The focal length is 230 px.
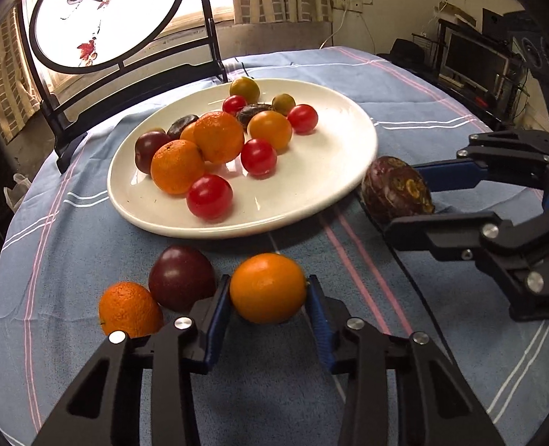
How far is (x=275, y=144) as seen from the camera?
186mm

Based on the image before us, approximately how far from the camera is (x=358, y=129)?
187mm

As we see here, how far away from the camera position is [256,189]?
172 mm

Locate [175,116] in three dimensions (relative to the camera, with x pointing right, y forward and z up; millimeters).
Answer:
(-126, 244, 137)

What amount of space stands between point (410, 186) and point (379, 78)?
411 mm

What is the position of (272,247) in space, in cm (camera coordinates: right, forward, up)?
(-0.1, 14.7, -1.6)

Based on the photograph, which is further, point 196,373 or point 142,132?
point 142,132

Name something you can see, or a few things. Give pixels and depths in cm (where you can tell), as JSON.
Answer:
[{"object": "dimpled orange mandarin", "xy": [130, 314], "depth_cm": 8.9}, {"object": "smooth round orange fruit", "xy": [267, 287], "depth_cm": 9.7}, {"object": "wide white ceramic plate", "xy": [308, 190], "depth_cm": 16.7}, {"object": "dark purple round plum", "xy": [181, 276], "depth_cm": 10.5}, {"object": "table", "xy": [474, 346]}]

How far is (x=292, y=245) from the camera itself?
0.482 ft

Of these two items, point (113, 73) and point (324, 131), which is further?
point (113, 73)

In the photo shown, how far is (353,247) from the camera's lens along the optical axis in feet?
0.467

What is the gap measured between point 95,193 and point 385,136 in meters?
0.343

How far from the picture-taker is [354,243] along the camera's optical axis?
0.144m

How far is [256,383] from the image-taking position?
9.5cm

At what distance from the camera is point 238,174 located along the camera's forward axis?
0.184 m

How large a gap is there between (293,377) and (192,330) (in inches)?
2.43

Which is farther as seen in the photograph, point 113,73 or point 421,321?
point 113,73

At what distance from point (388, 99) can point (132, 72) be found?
1.066 meters
